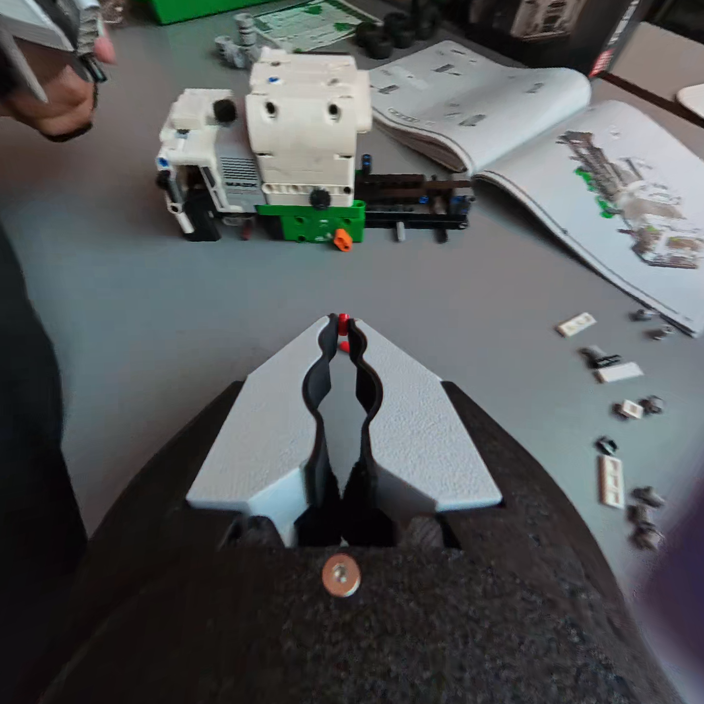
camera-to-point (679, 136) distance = 311 mm
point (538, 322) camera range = 210 mm
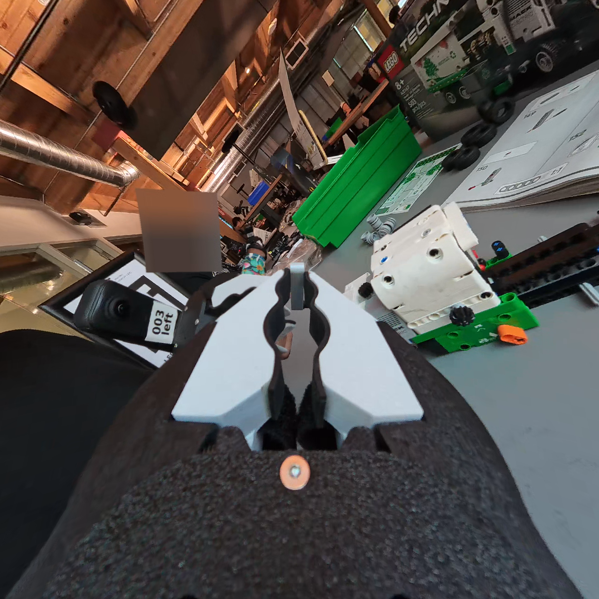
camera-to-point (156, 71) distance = 3249 mm
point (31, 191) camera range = 3146 mm
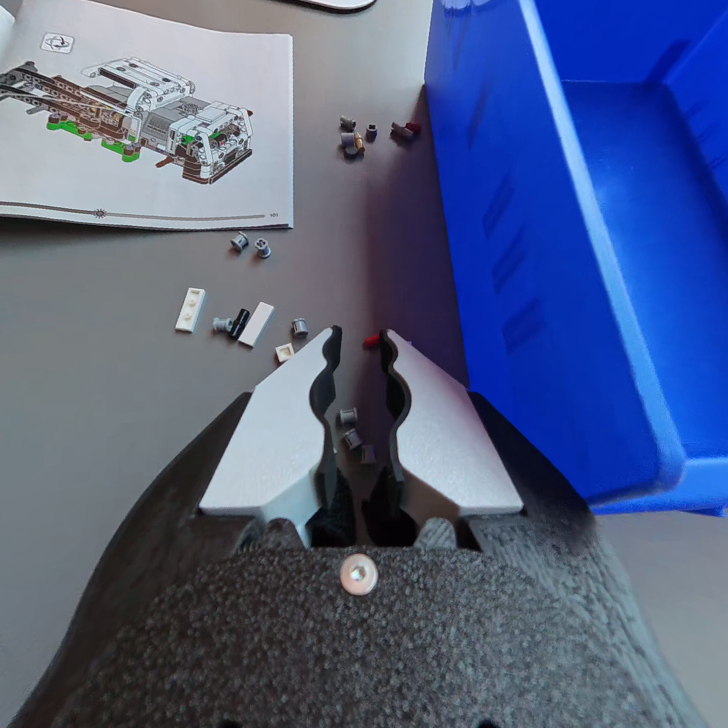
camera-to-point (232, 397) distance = 149 mm
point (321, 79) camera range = 220 mm
